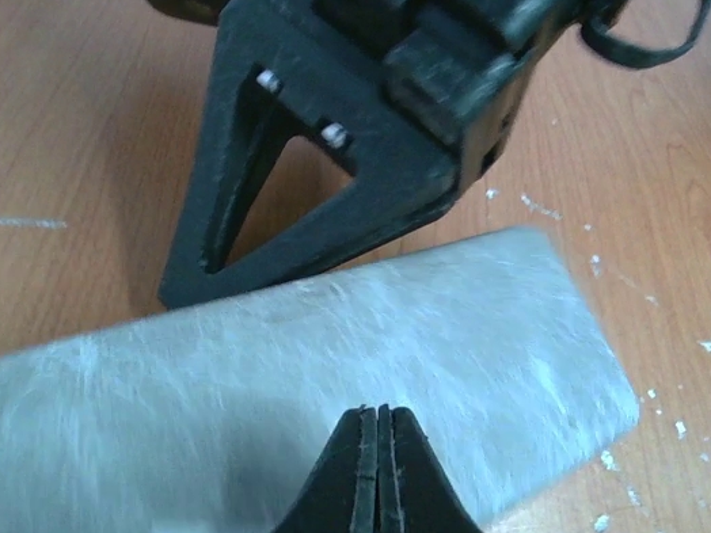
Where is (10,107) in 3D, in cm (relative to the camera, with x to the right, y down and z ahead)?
(-10.5, -4.8, 16.0)

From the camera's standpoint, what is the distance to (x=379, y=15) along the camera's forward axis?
0.097 metres

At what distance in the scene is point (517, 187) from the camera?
227 millimetres

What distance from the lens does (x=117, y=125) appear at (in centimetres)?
17.1

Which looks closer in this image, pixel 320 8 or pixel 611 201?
pixel 320 8

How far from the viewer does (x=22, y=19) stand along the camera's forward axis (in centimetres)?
17.8

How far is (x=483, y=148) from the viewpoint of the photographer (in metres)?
0.122

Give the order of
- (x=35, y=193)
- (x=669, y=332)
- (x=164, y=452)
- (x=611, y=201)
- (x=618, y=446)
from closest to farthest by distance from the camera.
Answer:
(x=164, y=452)
(x=35, y=193)
(x=618, y=446)
(x=669, y=332)
(x=611, y=201)

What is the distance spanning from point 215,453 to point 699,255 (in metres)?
0.247

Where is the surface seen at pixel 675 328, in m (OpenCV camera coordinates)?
(0.134, 0.026, 0.218)

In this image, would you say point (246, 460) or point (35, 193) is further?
point (35, 193)

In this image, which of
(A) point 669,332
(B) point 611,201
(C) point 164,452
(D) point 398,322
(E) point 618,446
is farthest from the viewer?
(B) point 611,201

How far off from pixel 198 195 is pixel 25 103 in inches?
3.01

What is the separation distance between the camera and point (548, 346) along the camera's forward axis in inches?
5.20

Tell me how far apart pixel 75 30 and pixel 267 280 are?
128 millimetres

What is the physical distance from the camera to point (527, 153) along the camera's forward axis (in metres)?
0.242

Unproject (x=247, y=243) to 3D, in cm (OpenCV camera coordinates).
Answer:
(-3.4, -0.7, 16.7)

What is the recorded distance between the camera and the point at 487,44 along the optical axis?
0.091 meters

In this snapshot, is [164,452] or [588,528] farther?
[588,528]

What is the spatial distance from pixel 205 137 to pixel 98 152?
0.055 m

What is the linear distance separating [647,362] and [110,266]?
0.193 metres

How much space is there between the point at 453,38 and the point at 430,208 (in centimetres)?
5.4

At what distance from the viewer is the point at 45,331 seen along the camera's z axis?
0.134m
